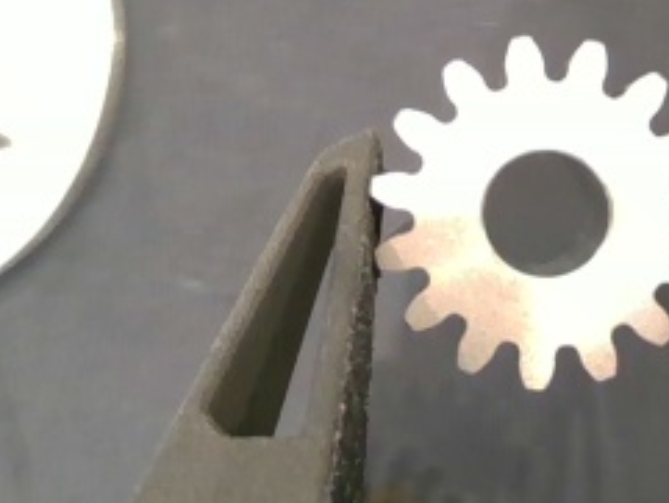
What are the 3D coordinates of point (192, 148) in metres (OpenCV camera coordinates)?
(-0.033, -0.025, 0.224)

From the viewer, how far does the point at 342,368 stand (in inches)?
3.26

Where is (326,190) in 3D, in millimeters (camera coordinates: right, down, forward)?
(-1, -7, 106)

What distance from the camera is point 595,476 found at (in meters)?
0.206

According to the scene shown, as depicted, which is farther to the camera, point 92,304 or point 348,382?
point 92,304

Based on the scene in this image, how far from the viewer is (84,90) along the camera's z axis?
224 mm

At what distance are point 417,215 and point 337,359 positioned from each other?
29mm

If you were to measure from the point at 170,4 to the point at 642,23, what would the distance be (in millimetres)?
113

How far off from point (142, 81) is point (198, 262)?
46 mm

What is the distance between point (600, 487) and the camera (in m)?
0.206

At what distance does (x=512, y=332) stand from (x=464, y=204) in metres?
0.016

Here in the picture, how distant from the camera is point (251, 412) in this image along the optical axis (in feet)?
0.278

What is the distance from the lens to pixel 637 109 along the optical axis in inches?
4.01

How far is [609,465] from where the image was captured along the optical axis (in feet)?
0.674

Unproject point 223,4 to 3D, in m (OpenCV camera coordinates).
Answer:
(-0.026, -0.060, 0.220)

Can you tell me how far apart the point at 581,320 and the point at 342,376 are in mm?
36

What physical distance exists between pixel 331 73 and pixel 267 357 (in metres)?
0.137

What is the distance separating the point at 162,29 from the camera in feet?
0.734

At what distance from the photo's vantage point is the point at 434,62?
20.9 centimetres

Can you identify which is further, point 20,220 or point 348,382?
point 20,220
